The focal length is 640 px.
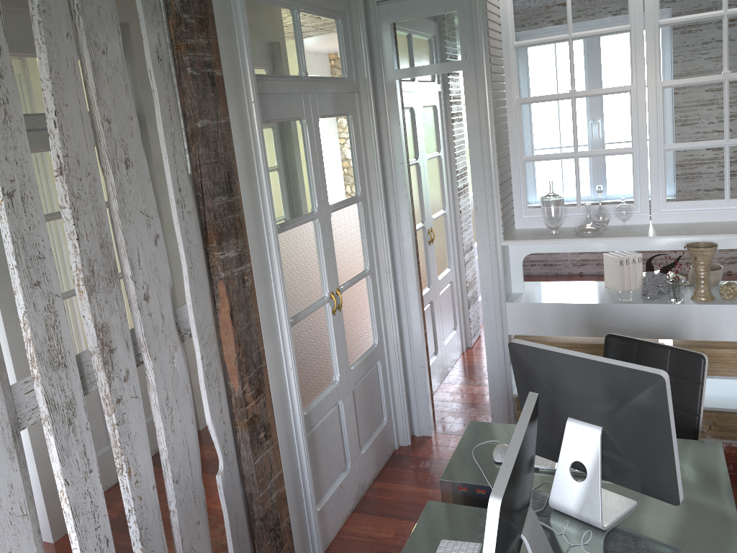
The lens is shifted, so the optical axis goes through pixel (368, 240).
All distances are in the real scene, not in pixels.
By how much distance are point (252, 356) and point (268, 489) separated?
535 mm

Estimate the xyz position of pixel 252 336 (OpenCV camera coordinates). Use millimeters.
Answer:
(-434, 360, 2396)

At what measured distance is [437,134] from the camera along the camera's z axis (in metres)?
4.78

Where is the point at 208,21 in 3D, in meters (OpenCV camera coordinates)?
(-0.55, -0.76, 2.20)

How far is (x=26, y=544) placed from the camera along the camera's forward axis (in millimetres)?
1560

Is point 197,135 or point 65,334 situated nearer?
point 65,334

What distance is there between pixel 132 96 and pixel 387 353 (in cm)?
223

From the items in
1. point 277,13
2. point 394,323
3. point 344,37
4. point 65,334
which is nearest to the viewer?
point 65,334

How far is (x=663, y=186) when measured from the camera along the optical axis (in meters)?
3.41

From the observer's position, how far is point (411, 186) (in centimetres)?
384

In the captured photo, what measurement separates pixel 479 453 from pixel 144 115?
9.48ft

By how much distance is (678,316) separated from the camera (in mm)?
3205

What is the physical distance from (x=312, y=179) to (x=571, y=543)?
184 cm

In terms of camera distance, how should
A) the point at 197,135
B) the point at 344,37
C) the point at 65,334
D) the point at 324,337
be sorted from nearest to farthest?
1. the point at 65,334
2. the point at 197,135
3. the point at 324,337
4. the point at 344,37

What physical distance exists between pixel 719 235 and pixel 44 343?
2901 mm

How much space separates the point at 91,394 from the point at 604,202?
3.11 meters

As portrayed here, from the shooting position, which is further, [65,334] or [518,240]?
[518,240]

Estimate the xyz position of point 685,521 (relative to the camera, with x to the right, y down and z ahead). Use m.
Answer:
(0.89, 0.79, 1.78)

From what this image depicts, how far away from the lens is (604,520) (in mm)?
1815

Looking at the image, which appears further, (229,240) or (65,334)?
(229,240)

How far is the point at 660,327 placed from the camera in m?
3.25

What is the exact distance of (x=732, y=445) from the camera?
135 inches

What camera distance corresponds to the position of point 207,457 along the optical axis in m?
3.96
